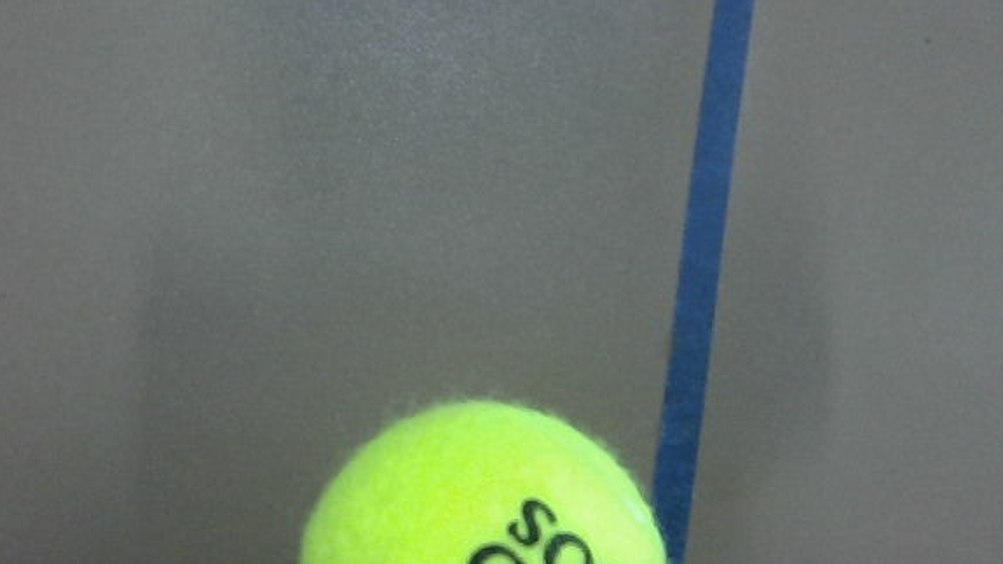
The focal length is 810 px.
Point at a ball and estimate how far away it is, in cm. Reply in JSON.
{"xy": [484, 536], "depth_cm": 12.7}
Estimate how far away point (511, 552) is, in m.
0.13
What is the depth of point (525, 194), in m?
0.19
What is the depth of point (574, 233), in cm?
19.1
